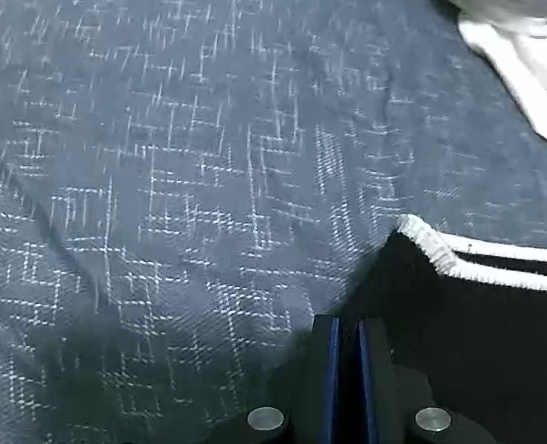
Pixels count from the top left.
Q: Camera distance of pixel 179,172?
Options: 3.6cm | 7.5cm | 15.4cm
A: 15.4cm
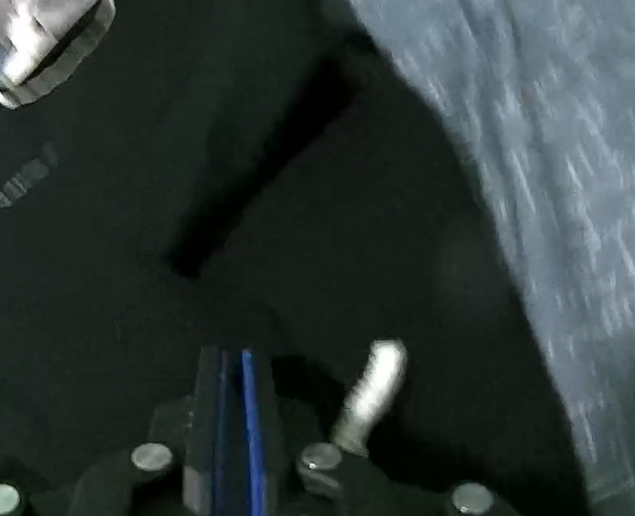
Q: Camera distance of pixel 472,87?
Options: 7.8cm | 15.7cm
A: 15.7cm
